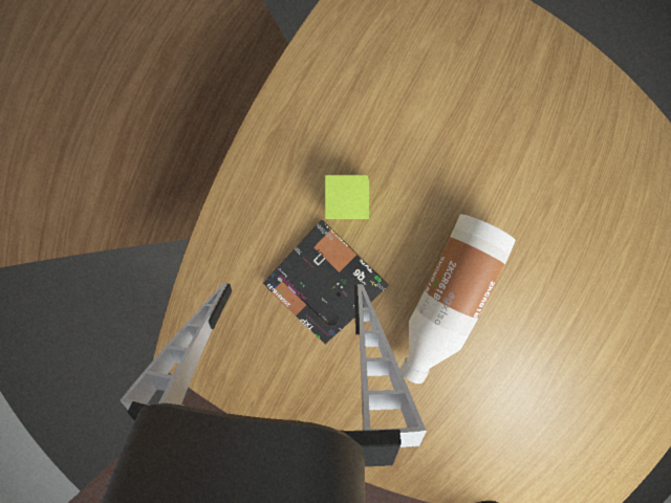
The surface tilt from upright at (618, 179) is 90°.
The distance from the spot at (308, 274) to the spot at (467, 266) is 16.2 cm.
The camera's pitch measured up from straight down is 10°.
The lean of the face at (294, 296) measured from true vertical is 89°.
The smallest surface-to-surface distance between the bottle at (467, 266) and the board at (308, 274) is 3.7 cm.
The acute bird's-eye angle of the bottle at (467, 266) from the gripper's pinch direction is 66°.
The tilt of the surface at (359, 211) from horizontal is 0°.
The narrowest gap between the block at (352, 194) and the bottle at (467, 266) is 8.1 cm.
